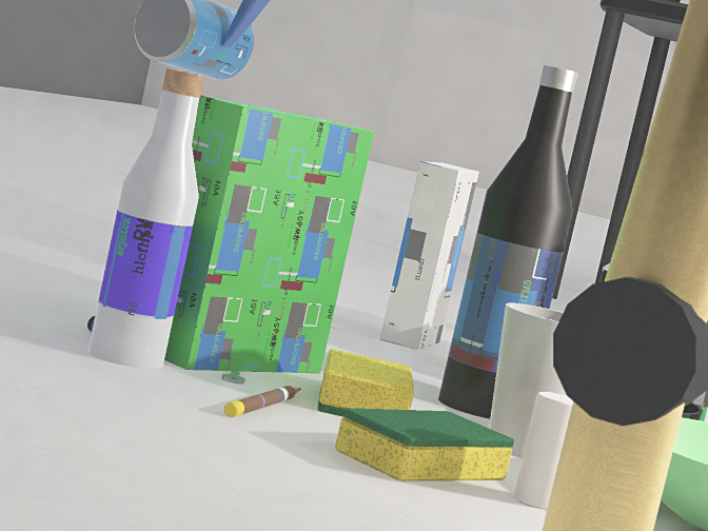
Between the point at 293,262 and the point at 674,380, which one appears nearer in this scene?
the point at 674,380

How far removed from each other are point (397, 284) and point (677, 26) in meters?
0.923

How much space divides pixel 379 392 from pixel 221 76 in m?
0.519

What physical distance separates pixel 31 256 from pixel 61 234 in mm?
221

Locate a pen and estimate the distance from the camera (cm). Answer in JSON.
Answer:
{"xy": [259, 400], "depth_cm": 121.3}

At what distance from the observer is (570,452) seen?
0.799 m

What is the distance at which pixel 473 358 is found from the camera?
1.385 meters

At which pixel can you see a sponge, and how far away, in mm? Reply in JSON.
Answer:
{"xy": [364, 384], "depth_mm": 1259}

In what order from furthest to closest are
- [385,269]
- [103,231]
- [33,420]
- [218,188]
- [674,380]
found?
[385,269] > [103,231] > [218,188] > [33,420] > [674,380]

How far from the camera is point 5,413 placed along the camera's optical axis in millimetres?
1046

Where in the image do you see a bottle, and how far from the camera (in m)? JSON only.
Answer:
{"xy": [513, 248], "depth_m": 1.369}

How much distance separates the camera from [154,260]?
49.76 inches

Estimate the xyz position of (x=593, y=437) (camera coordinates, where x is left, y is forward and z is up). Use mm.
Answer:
(-116, 788, -83)

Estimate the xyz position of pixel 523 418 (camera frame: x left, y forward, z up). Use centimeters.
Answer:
(-13.0, 125.2, -11.8)

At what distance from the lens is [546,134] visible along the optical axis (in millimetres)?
1380

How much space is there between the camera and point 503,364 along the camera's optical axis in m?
1.263

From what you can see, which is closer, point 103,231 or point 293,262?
point 293,262

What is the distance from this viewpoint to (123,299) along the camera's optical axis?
1.267m

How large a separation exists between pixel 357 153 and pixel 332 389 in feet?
0.754

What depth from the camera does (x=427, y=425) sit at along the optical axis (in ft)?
3.765
